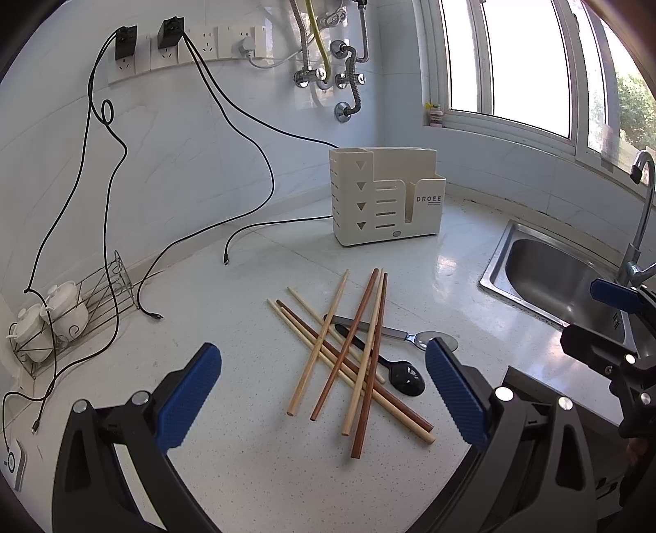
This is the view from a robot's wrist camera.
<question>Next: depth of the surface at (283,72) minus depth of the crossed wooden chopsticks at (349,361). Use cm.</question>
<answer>19.3 centimeters</answer>
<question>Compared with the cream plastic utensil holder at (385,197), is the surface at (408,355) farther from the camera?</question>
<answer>No</answer>
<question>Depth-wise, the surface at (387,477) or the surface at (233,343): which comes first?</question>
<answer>The surface at (387,477)</answer>
